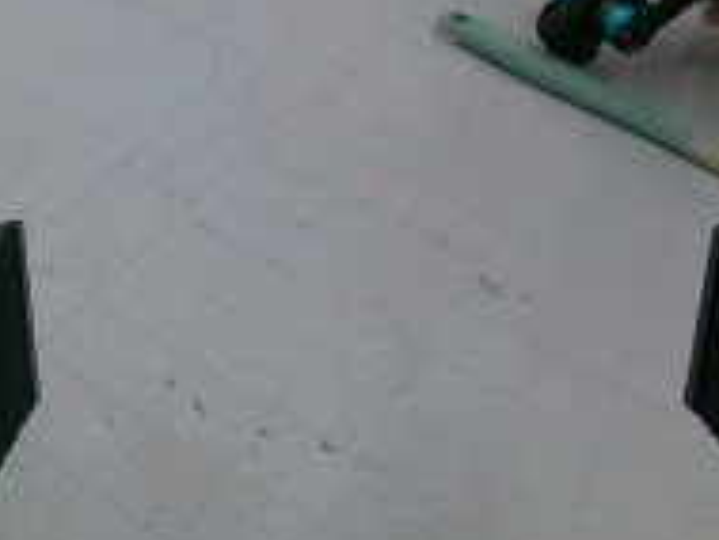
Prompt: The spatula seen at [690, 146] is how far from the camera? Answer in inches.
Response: 12.1 inches, roughly.

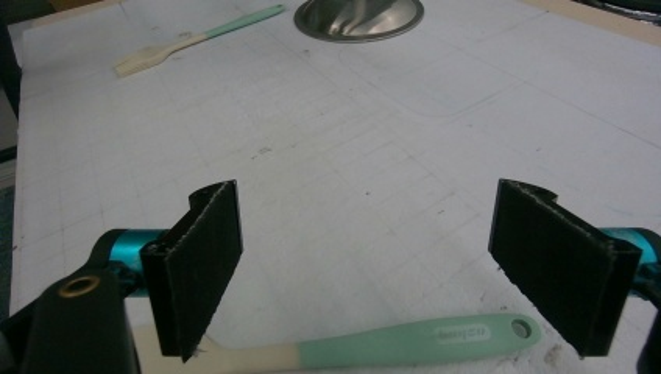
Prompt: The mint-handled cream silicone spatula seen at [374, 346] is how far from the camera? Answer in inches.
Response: 5.7 inches, roughly.

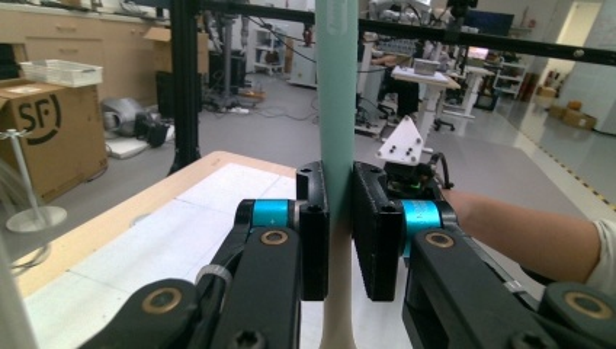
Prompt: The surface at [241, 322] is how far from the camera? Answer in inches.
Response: 1.9 inches, roughly.

